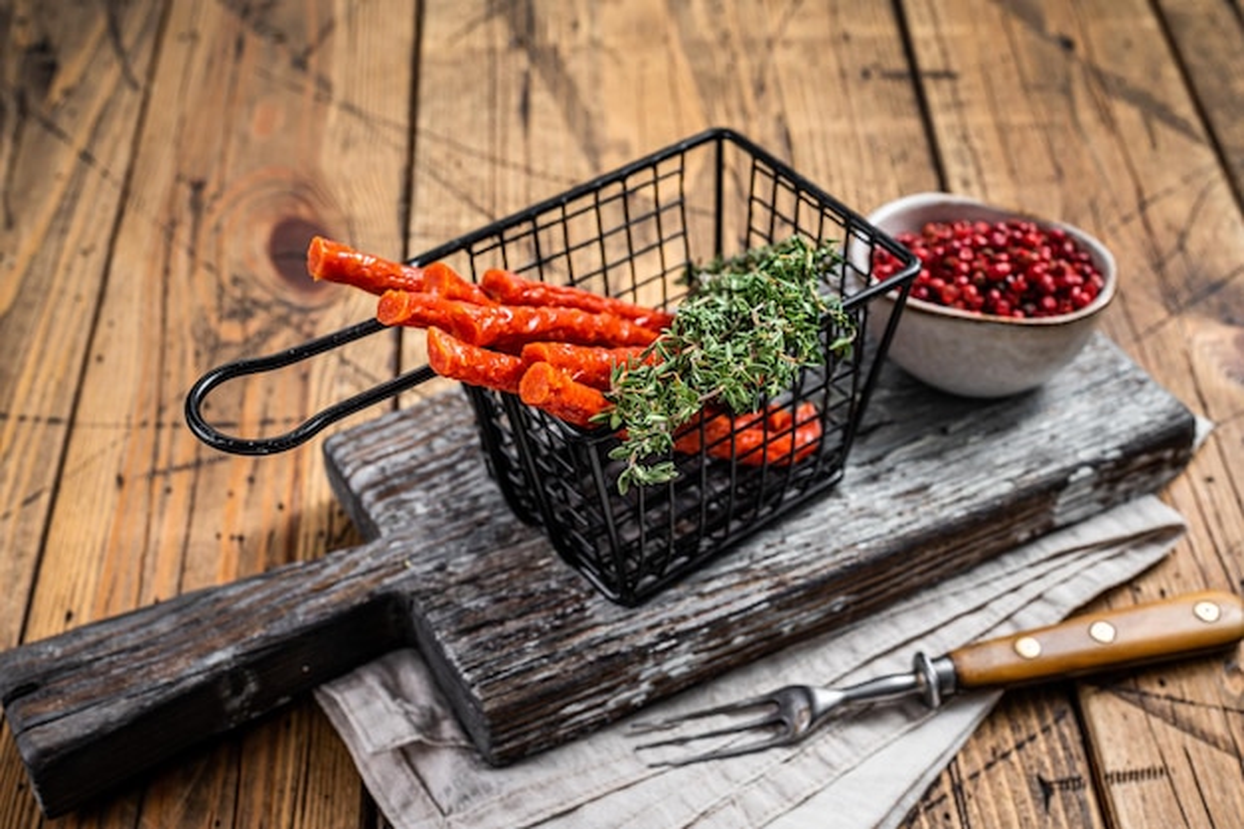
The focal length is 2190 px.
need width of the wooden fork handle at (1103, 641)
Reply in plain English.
15 millimeters or so.

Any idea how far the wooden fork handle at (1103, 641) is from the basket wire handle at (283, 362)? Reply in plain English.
About 226 millimeters apart.

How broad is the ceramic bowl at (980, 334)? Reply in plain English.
Best guess: 67 millimeters.

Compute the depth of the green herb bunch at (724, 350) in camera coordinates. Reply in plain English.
517 millimeters, roughly.

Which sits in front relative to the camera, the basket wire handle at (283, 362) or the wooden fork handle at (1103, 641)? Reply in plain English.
The closer one is the basket wire handle.

